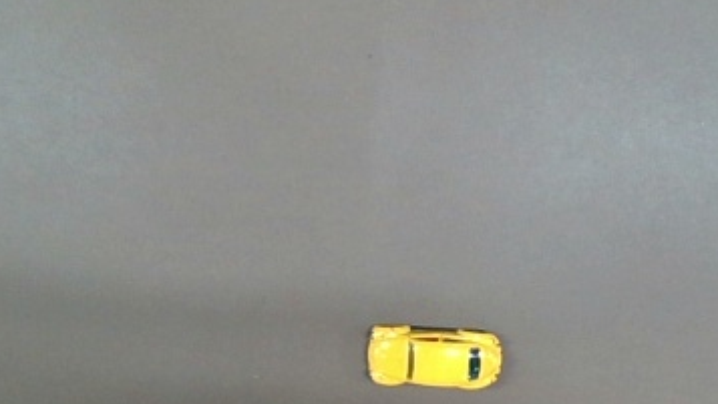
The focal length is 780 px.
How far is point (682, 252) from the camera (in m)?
0.619
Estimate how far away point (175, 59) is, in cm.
62.3
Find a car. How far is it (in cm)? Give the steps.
Pixel: (405, 354)
Edge pixels: (368, 354), (500, 360)
Apparent size = sqrt((500 - 368)^2 + (360 - 354)^2) = 132 px
Actual size: about 10.2 cm
Depth = focal length * actual size / apparent size = 780 * 10.2 / 132 = 60.3 cm
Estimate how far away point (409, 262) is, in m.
0.632
